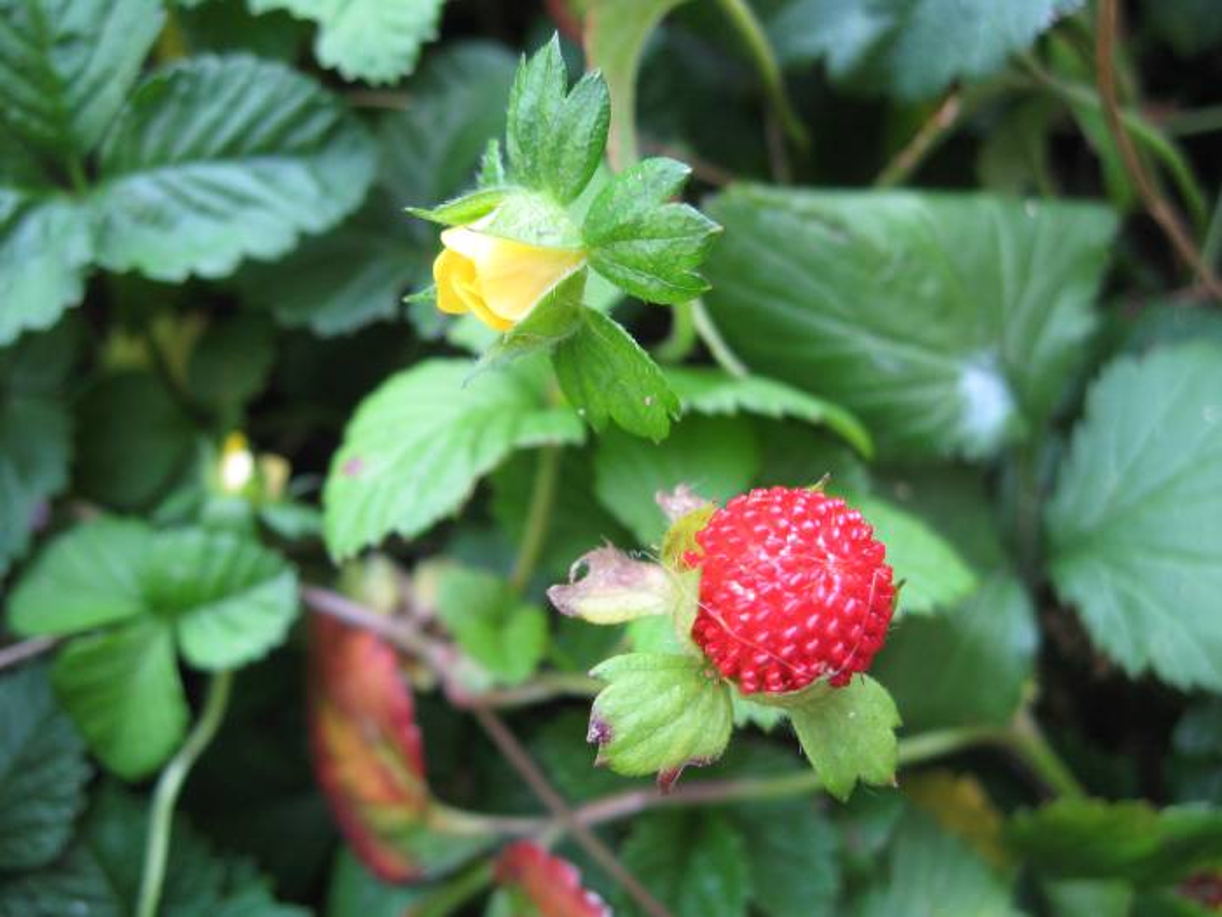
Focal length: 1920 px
What's the z-distance of the green leaflet cluster at column 599, row 234 from the camera?
11.1 centimeters
The mock strawberry fruit is how far from the camera?
10.8 centimeters
is the green stem at column 536, row 517 closer than 23 centimeters to the camera
Return a boolean.
True
How far is the green stem at column 536, row 517 to the mock strawberry fruit at column 789, row 591?
4.2 centimeters
How far back from the lens is the serrated green leaf at column 913, row 306?
15.1 centimeters
